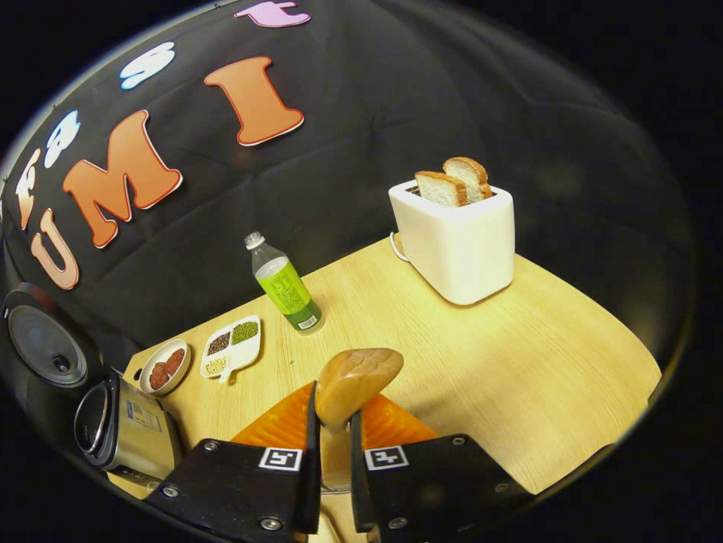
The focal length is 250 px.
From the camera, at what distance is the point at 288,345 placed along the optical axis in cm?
38.9

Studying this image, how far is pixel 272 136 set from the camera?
42.8 cm

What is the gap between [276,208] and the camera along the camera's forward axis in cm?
52.0

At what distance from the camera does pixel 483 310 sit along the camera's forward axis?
30.6cm

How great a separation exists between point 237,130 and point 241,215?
0.236 meters

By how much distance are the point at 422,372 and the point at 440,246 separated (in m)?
0.175

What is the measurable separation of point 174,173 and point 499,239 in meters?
0.636

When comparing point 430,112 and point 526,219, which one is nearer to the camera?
point 430,112

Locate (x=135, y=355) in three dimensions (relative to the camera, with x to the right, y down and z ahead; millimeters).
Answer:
(-843, 364, 544)

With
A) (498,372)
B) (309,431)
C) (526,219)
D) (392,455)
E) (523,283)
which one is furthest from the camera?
(526,219)

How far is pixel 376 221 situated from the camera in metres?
0.615

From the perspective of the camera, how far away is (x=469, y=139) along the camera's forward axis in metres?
0.545

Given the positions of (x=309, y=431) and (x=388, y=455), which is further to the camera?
(x=309, y=431)

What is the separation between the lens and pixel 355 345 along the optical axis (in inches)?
13.41

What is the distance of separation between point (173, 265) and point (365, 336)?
527 mm

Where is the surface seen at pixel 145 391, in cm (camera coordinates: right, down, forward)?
(-49.9, 32.6, 32.0)

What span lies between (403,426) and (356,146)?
23.05 inches

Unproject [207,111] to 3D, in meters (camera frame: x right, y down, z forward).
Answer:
(-0.325, -0.416, 0.336)

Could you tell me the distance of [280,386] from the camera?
30.9 centimetres

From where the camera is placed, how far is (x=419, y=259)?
385mm

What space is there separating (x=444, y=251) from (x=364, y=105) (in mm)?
459

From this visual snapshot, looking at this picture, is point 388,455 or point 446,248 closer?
point 388,455

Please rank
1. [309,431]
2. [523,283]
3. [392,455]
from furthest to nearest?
[523,283] > [309,431] > [392,455]
